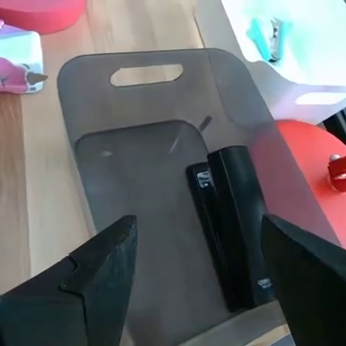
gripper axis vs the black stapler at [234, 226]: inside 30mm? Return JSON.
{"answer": false}
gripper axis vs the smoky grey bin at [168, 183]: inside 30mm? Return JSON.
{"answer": false}
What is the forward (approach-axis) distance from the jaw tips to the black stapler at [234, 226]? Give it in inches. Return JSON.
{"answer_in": 3.9}
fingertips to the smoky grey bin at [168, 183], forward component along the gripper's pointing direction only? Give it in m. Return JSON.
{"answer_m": 0.151}
